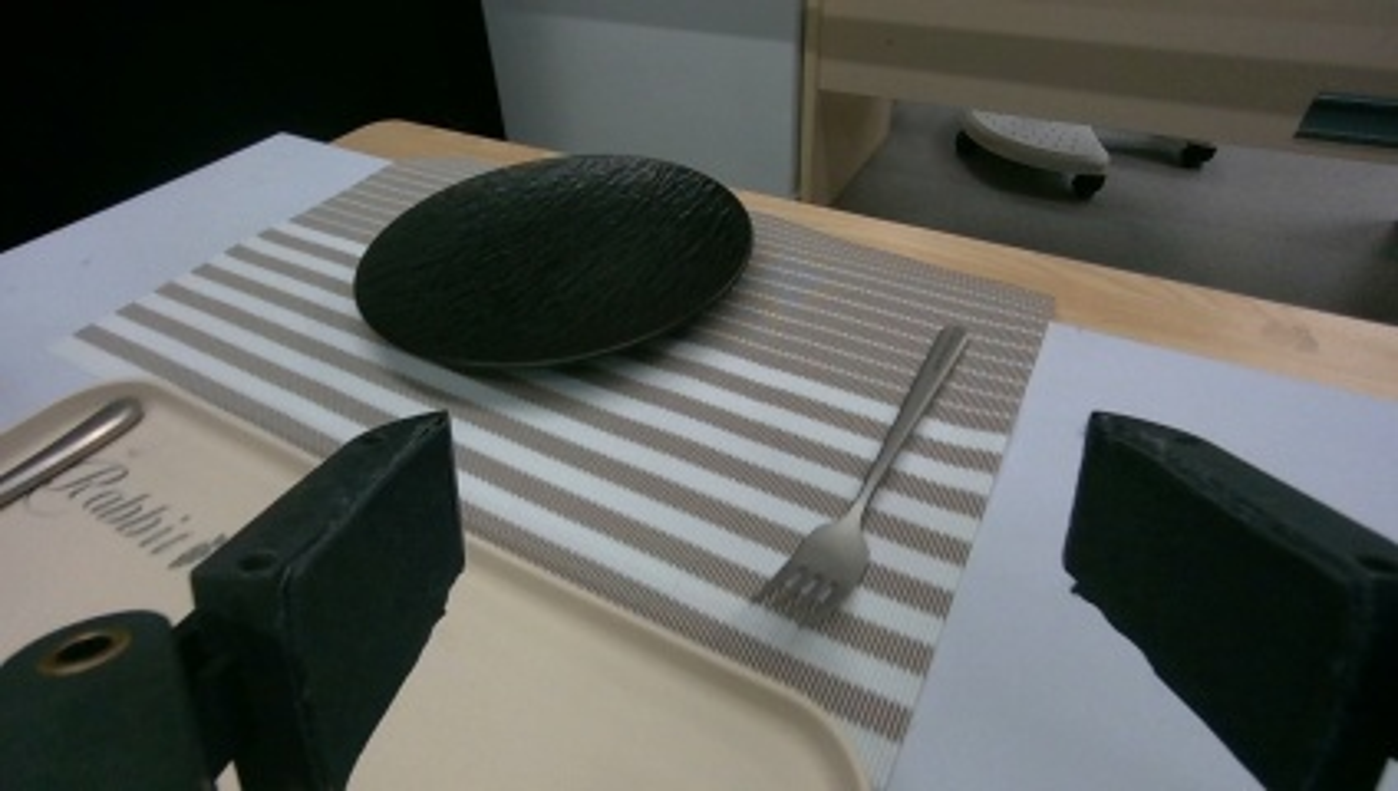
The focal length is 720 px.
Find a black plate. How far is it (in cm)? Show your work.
Location: (565, 255)
Opposite edges: (358, 300), (750, 222)
Size in the image = √((750 − 358)² + (300 − 222)²) = 400 px
Physical size ≈ 20.3 cm
Depth = focal length × physical size / size in the image = 720 × 20.3 / 400 = 36.5 cm
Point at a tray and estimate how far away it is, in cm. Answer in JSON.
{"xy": [555, 700], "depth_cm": 21.7}
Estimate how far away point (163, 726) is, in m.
0.05
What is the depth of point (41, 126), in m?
0.80
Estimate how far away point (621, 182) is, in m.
0.44
